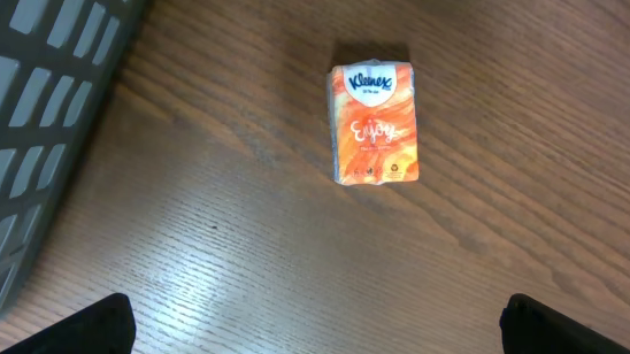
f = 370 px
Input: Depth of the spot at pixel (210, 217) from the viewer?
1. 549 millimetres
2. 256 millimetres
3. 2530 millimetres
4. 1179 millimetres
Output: 2
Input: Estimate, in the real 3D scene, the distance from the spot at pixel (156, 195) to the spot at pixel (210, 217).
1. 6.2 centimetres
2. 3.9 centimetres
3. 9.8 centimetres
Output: 2
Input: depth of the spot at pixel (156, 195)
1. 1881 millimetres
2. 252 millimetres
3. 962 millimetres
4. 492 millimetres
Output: 2
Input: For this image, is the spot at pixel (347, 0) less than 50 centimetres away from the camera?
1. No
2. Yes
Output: 2
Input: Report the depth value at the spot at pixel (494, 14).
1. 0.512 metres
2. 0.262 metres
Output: 2
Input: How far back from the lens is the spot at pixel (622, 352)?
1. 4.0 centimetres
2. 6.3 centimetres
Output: 2
